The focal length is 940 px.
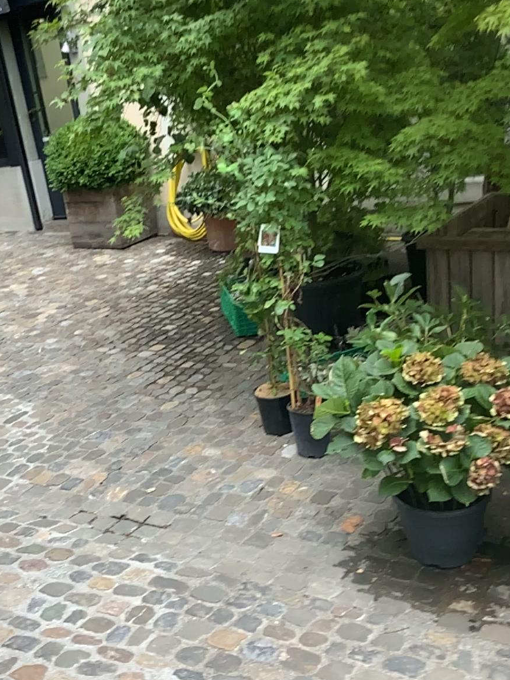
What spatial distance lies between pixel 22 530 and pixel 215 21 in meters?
2.26

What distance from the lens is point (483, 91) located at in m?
3.90

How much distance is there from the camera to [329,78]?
12.3ft

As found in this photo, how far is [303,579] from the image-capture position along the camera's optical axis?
9.82 feet

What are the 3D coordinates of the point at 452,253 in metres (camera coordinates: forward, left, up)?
(4.24, -0.88, 0.38)

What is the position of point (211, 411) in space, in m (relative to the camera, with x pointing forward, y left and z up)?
(4.49, 0.21, -0.35)

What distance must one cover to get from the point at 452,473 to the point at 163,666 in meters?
1.02

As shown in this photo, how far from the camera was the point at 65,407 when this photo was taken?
4.74m

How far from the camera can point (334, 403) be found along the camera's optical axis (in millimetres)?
2892

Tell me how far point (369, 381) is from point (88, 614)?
3.77 feet

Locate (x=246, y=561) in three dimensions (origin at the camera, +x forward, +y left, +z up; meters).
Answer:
(3.14, 0.03, -0.75)

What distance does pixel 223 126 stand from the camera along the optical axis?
3920 millimetres

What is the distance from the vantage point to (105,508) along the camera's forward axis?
363cm

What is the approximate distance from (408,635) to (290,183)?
1834 millimetres

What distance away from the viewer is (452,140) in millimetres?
3735

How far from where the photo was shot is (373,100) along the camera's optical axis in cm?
378
